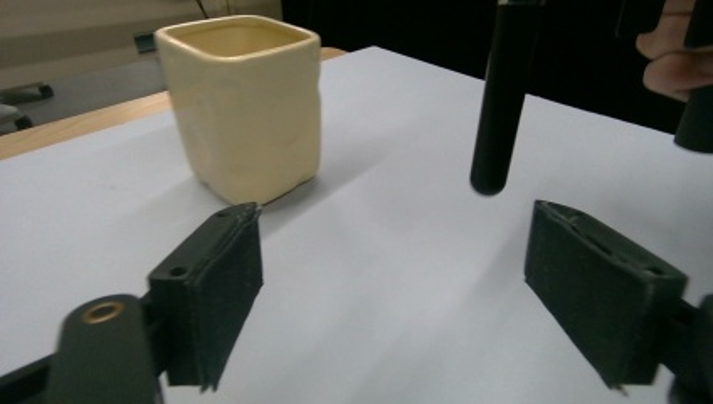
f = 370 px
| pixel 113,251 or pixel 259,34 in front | Pixel 113,251 |
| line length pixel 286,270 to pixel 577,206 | 23.6 cm |
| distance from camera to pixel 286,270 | 22.5 cm |
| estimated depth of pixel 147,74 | 201.7 cm |
